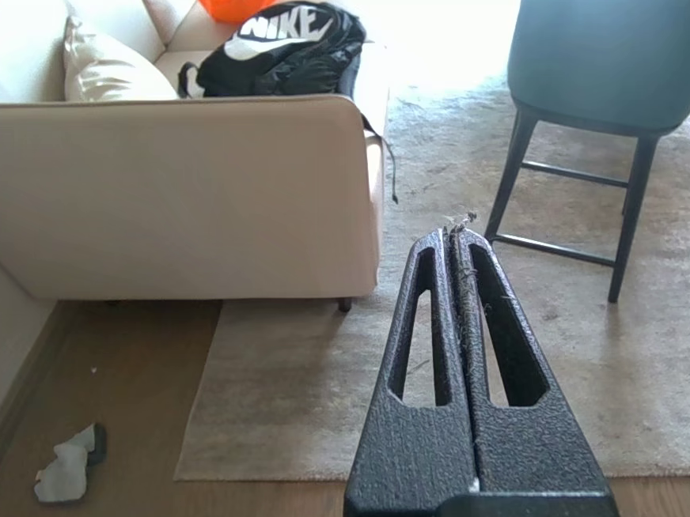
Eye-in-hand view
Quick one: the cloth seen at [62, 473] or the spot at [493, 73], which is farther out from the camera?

The spot at [493, 73], by depth.

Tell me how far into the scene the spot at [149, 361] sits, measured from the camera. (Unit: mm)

I'd estimate 1366 mm.

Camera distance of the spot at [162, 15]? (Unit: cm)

That's 156.2 cm.

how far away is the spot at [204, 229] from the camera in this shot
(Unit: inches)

43.3 in or so.

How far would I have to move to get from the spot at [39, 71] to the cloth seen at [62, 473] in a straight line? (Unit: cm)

My estimate is 83.9 cm.

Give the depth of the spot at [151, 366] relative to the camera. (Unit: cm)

The camera is 135.5 cm from the spot at [151, 366].

